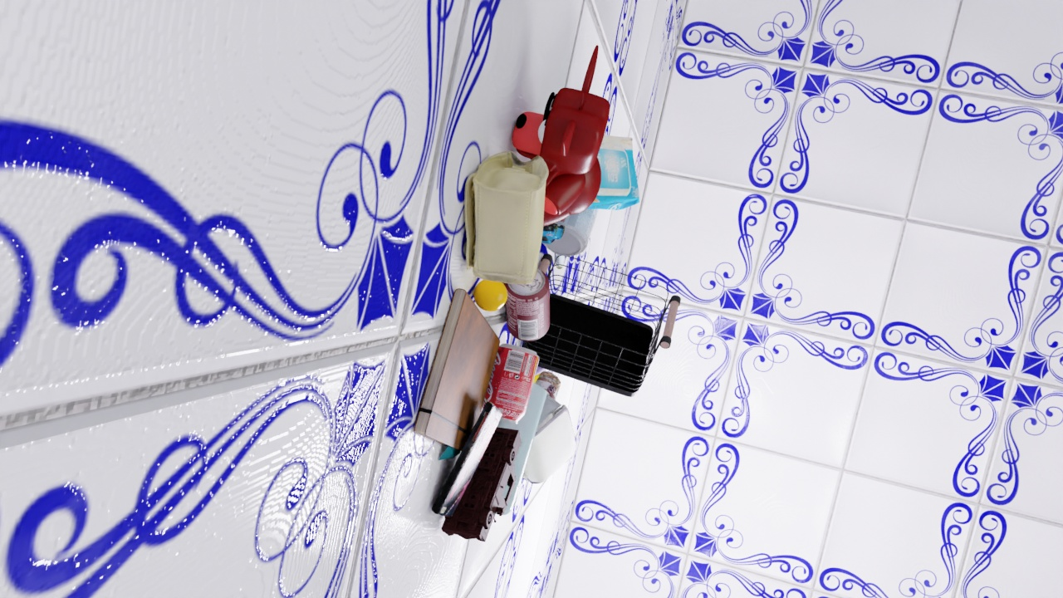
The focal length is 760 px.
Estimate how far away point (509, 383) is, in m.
1.05
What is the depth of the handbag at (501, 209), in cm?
84.2
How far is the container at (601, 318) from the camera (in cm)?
128.2
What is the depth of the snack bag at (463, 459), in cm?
97.7
